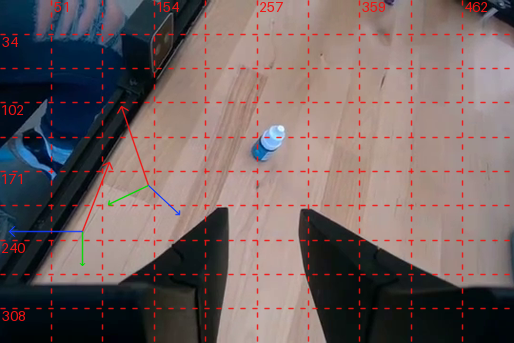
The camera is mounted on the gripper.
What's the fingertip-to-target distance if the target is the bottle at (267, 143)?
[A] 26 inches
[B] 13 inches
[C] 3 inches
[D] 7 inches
[D]

